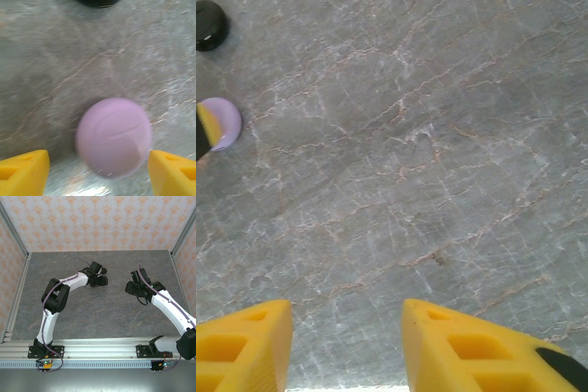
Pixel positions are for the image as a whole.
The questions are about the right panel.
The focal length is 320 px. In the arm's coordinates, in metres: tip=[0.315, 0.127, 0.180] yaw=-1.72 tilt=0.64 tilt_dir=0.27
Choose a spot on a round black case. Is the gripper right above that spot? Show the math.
Round black case: pixel (203, 25)
Spot straight below the gripper: (407, 263)
Gap right in the picture ~ -0.184 m
Gap up in the picture ~ 0.224 m
Picture right, in the arm's axes = (cos(yaw), sin(yaw)) = (cos(-1.72), sin(-1.72)) = (-0.149, -0.989)
Picture up, in the arm's axes = (-sin(yaw), cos(yaw)) = (0.989, -0.149)
Move = gap right * picture right + gap up * picture up = -0.184 * (-0.149, -0.989) + 0.224 * (0.989, -0.149) = (0.249, 0.149) m
Target = tip + move = (0.315, 0.127) + (0.249, 0.149) = (0.564, 0.276) m
Distance to move = sqrt(0.249**2 + 0.149**2) = 0.290 m
Lined up (within 0.02 m)? 0.290 >= 0.02, so no
